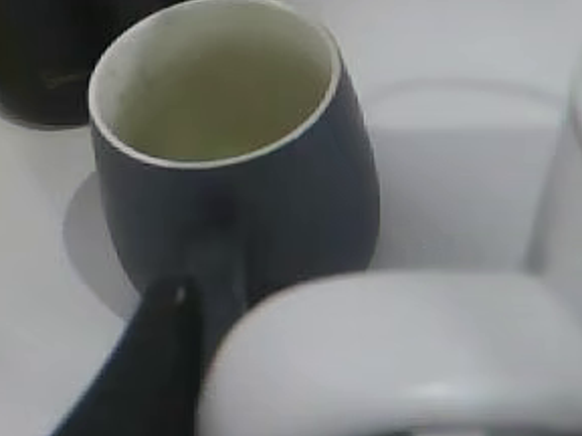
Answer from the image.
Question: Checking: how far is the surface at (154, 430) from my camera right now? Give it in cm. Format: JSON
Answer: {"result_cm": 8.6}

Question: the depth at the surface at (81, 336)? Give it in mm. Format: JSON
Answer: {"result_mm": 342}

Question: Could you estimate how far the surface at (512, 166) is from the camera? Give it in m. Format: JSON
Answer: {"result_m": 0.371}

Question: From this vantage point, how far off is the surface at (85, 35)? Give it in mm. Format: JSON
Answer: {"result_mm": 384}

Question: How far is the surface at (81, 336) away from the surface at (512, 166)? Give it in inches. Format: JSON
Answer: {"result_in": 6.5}

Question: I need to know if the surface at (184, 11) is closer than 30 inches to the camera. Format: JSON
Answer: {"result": true}

